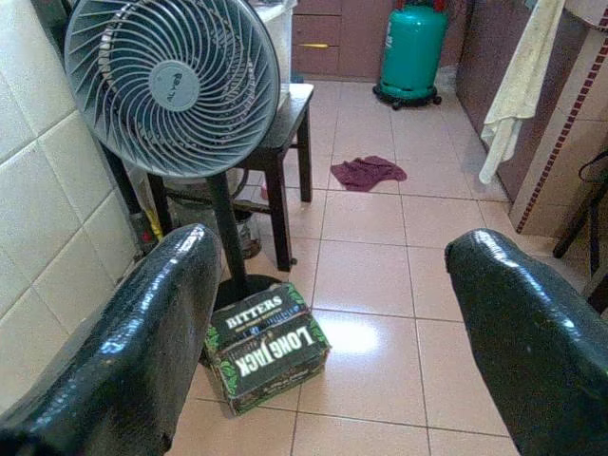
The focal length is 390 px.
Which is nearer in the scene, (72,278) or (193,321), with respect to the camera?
(193,321)

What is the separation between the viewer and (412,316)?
3.107ft

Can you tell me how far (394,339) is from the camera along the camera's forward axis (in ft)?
2.975

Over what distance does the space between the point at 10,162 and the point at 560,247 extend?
1291 millimetres

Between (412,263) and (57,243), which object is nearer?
(57,243)

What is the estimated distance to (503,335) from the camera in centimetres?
7.6

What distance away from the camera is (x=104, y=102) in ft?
1.496

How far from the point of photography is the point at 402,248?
3.633 feet

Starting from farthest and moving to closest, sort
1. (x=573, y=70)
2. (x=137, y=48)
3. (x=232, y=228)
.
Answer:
(x=573, y=70), (x=232, y=228), (x=137, y=48)

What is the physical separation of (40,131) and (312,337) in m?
0.664

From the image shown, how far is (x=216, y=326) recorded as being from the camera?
78.5 cm

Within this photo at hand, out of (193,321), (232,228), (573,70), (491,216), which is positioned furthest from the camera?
(491,216)

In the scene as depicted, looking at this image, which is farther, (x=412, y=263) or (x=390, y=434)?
(x=412, y=263)

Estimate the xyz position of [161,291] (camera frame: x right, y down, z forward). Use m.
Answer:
(-0.026, 0.012, 0.069)

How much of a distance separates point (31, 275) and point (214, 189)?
40.1cm

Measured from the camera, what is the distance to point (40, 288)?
29.60 inches

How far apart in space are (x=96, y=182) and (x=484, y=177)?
3.669 ft

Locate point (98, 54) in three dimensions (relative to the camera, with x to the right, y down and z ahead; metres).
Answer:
(-0.234, -0.191, 0.434)

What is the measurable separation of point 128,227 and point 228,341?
1.496 ft

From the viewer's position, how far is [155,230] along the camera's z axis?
102.1 centimetres

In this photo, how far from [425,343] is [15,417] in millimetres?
941

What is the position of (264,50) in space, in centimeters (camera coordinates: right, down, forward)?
(-4.7, -20.4, 45.5)

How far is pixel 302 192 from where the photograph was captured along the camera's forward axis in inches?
49.91
